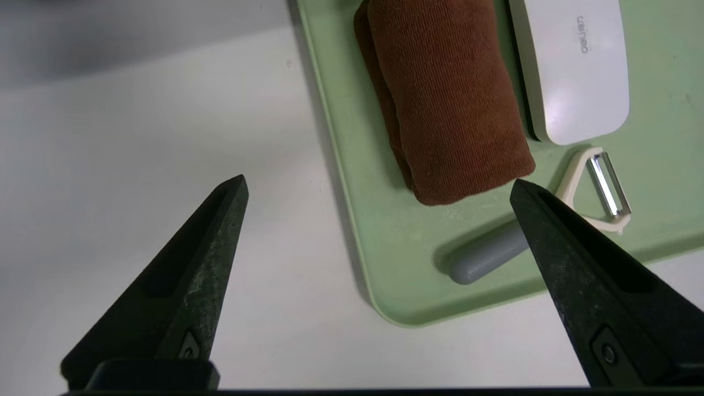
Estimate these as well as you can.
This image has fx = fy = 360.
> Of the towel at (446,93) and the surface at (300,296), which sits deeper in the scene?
surface at (300,296)
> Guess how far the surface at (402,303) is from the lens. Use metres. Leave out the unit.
0.266
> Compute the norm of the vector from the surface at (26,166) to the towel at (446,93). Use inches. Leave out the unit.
10.8
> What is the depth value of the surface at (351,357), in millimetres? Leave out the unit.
267
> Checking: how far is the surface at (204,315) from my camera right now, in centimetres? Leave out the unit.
8.2
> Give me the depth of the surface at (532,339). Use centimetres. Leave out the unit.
28.1
